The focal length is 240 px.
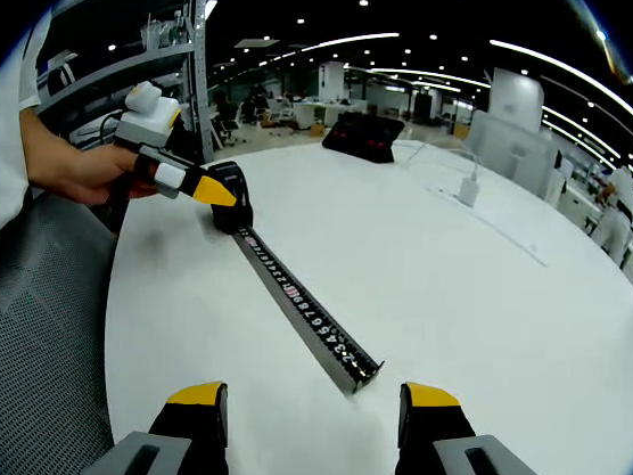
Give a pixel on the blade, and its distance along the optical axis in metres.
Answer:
[294,301], 0.196 metres

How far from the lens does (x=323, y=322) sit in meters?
0.178

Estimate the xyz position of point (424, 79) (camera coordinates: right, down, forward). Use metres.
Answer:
(2.434, -3.717, 4.264)

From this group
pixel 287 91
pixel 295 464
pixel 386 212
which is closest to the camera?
pixel 295 464

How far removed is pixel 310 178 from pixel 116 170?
0.340m

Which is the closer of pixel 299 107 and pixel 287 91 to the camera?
pixel 299 107

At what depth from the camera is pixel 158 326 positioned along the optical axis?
0.174 m

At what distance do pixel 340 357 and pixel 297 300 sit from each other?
64mm

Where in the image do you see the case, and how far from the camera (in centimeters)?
(236, 216), 29.0 centimeters

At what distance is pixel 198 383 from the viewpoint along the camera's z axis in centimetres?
13.8

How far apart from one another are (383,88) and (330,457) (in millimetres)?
5967

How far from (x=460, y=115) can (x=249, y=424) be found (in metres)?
5.855

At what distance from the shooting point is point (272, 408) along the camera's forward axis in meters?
0.129

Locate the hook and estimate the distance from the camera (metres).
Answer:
(364,373), 0.141 metres

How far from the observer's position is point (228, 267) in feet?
0.804

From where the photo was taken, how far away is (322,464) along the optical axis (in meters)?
0.098

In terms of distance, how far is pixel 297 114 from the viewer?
4093mm

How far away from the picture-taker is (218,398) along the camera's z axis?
77 mm

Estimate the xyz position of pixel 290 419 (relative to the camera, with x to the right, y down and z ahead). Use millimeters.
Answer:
(-17, 118, 124)

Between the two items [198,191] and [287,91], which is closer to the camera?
[198,191]
